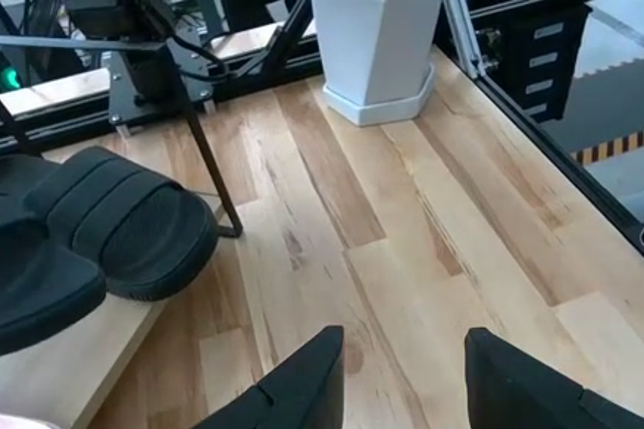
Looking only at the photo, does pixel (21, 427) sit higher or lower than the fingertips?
lower

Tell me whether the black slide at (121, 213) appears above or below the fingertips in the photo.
above

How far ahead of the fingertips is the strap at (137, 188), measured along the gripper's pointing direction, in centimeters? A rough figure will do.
26 centimeters

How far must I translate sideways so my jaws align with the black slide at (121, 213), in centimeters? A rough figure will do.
left: 19 centimeters

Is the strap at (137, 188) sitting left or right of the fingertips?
left

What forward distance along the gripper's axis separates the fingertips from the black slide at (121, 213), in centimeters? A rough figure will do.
24 centimeters

